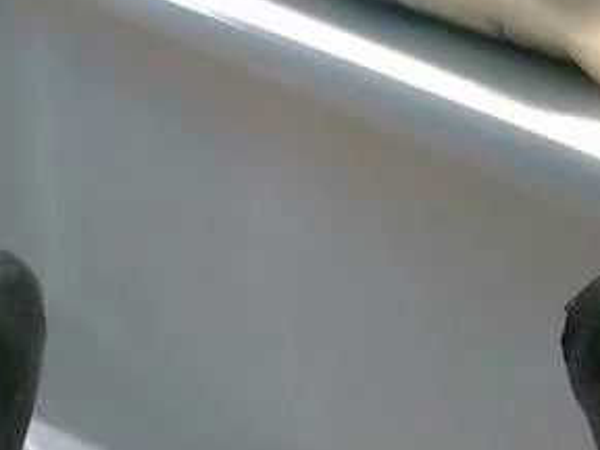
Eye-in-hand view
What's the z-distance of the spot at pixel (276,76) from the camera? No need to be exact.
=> 0.17m
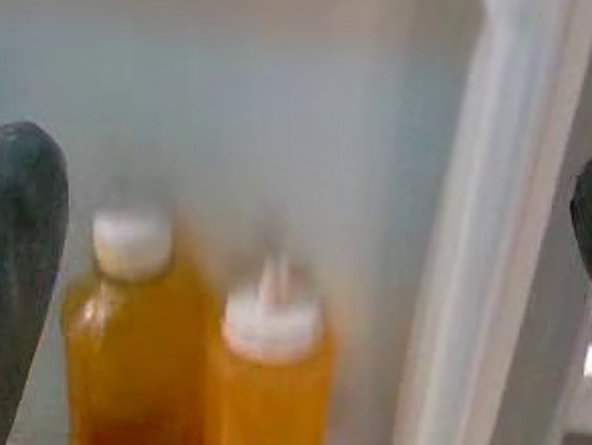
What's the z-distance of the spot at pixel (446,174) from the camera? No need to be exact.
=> 0.27m
